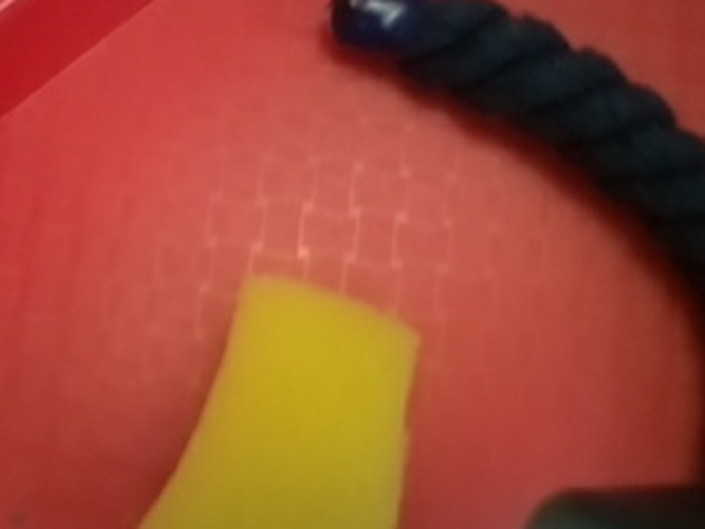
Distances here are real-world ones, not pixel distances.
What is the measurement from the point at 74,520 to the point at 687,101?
0.14m

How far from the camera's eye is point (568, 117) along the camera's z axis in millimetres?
136

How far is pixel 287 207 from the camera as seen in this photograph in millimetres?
138

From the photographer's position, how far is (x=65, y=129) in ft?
0.44

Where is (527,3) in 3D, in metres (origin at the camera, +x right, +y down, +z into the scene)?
(0.033, -0.049, 0.148)

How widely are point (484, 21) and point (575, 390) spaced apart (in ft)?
0.22

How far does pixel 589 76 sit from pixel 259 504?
0.09m

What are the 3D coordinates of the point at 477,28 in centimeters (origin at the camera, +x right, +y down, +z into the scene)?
(2.1, -4.0, 13.5)

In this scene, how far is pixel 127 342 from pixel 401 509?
2.26 inches

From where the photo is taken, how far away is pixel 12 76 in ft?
0.42

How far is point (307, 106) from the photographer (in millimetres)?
140

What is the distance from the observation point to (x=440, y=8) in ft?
0.44

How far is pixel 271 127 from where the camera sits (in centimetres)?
13.9

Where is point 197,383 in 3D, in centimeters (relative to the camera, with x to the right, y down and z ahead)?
(-2.7, 2.1, 13.2)

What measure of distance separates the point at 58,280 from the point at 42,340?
0.01 m

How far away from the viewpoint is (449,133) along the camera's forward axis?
14.3 centimetres

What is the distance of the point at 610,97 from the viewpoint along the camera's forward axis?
0.13 metres
